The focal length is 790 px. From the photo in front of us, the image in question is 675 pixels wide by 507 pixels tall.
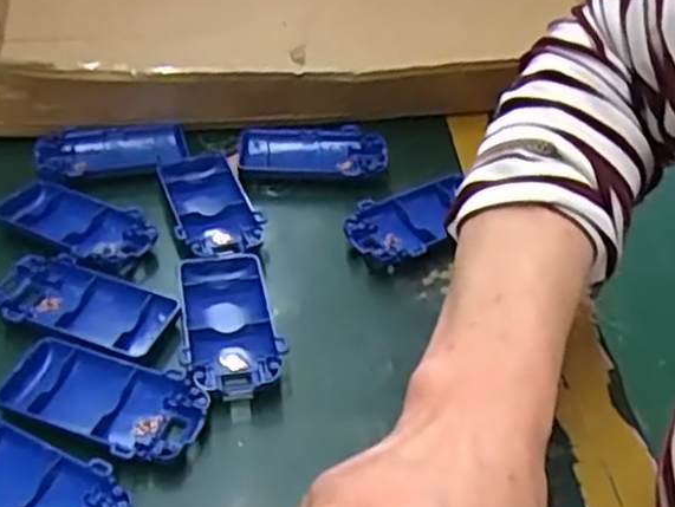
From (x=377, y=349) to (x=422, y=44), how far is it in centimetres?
53.1

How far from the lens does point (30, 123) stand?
526mm

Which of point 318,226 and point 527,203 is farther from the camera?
point 318,226

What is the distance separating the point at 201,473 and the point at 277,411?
46 millimetres

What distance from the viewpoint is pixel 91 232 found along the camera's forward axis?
45.7cm

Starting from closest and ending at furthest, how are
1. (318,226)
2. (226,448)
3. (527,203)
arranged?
(527,203) < (226,448) < (318,226)

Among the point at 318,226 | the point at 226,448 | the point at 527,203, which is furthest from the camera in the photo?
the point at 318,226

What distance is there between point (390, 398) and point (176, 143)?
0.242 metres

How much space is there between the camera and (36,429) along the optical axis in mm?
339

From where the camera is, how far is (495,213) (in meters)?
0.324

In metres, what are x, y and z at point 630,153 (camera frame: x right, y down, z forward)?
(0.125, -0.042, 0.346)

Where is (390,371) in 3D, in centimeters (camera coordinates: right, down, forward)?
(2.7, 6.0, 40.0)

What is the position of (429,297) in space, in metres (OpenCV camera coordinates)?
(0.051, 0.024, 0.439)

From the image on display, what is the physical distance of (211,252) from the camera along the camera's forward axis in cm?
44.1

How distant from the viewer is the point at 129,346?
396mm

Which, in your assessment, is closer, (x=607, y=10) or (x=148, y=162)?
(x=607, y=10)

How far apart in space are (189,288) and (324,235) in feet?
0.343

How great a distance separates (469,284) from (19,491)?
20.5 centimetres

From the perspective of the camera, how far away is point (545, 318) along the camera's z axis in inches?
11.64

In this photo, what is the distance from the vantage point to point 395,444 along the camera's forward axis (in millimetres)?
268

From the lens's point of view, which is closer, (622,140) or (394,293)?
(622,140)

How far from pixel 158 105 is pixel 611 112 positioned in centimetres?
29.8

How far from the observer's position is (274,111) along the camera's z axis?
1.784ft
